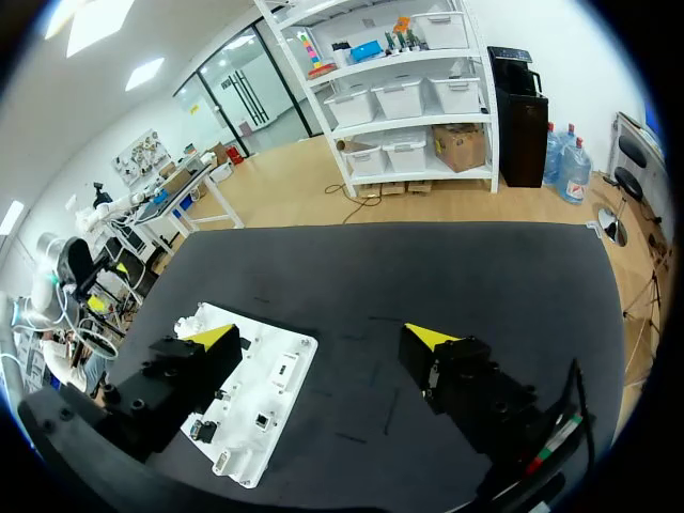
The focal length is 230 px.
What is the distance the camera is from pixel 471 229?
308 millimetres

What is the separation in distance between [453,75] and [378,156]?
2.617 ft

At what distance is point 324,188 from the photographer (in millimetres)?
1961

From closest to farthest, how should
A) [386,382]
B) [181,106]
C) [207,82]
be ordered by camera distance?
1. [386,382]
2. [207,82]
3. [181,106]

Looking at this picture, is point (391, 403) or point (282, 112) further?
point (282, 112)

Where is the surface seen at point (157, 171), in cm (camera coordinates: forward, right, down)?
(248.4, -255.7, -117.2)

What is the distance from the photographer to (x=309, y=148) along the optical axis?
283.4 cm

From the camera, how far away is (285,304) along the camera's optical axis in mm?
358

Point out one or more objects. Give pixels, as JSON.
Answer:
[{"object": "board", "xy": [268, 374]}]

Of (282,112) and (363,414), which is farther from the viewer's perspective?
(282,112)

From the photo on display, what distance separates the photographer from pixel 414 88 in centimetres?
95.4

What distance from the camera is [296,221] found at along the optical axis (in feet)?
5.85

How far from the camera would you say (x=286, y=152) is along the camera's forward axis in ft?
10.00

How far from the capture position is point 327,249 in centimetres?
40.6

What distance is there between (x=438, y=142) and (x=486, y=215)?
23.10 inches

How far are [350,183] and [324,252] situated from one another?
136.1cm

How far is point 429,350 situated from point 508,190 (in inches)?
65.11

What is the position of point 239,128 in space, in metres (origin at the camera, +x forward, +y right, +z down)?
(3.121, -1.480, -2.000)
